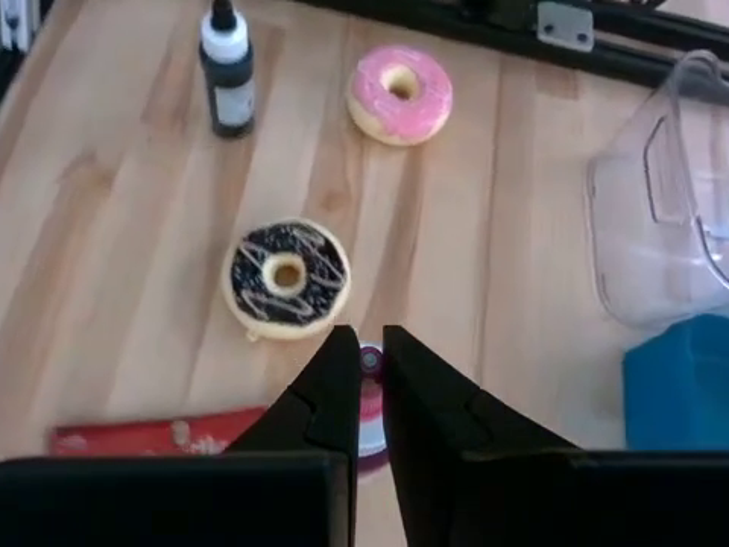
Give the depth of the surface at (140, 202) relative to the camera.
0.336 metres.

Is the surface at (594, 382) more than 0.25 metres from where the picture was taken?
Yes.

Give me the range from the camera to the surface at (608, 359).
0.364 metres.

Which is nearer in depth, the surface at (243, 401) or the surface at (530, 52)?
The surface at (243, 401).

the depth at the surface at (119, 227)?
0.328 metres.

